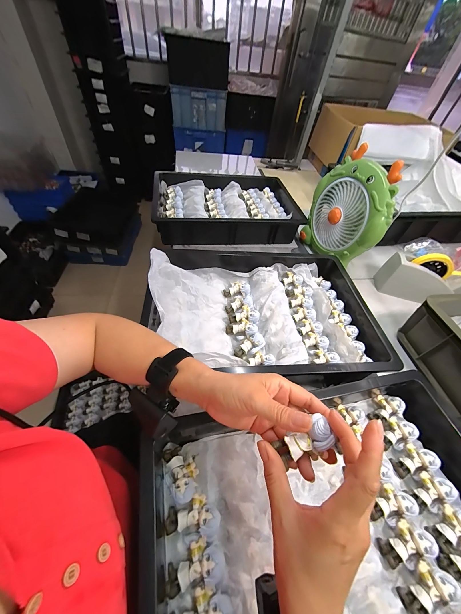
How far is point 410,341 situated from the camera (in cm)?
50.2

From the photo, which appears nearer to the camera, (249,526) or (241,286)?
(249,526)

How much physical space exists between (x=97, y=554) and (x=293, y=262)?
0.546 meters

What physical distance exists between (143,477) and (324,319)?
15.61 inches

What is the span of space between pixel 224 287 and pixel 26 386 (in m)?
0.394

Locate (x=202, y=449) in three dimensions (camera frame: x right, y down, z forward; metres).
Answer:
(-0.039, 0.199, 0.319)

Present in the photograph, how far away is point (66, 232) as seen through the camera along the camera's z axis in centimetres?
185.3

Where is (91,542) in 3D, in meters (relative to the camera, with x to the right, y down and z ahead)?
(-0.116, 0.196, 0.190)

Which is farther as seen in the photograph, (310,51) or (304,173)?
(310,51)

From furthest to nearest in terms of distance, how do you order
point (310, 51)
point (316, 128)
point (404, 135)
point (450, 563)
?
1. point (310, 51)
2. point (316, 128)
3. point (404, 135)
4. point (450, 563)

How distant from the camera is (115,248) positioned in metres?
1.942

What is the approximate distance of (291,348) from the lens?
0.420m

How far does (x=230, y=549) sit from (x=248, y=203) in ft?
2.747

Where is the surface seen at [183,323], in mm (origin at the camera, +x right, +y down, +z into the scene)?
(-92, 33, 449)

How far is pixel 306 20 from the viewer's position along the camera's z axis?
3.953 feet

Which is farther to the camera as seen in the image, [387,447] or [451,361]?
[451,361]

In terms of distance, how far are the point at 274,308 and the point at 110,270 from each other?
194.2 cm

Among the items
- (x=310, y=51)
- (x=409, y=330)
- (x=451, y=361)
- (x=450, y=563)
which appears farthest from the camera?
(x=310, y=51)

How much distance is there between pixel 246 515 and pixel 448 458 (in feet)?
1.054

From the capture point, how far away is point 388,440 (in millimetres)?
354

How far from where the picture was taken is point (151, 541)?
0.738ft

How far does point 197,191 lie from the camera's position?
0.822 m

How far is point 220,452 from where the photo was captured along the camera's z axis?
317 mm
